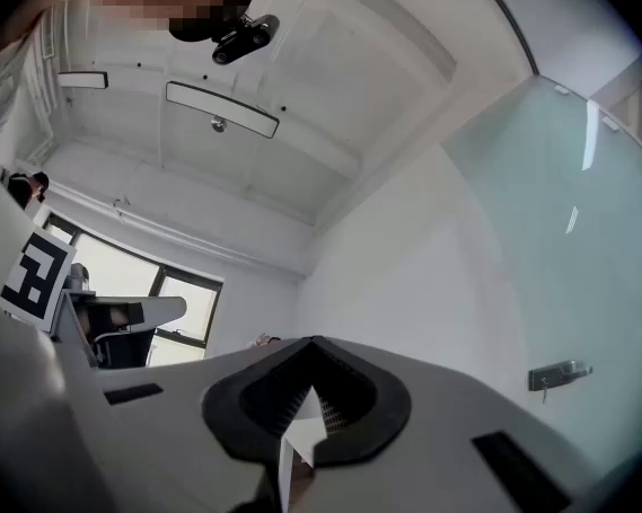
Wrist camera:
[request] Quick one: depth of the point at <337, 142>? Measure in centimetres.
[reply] The depth is 199 centimeters.
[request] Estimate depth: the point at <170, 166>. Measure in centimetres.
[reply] The point at <170, 166> sits about 192 centimeters away.
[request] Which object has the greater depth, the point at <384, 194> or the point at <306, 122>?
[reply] I'd go with the point at <306, 122>.
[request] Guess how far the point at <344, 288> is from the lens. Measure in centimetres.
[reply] About 154 centimeters.
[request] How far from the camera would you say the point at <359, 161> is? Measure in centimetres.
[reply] It's roughly 213 centimeters from the lens.
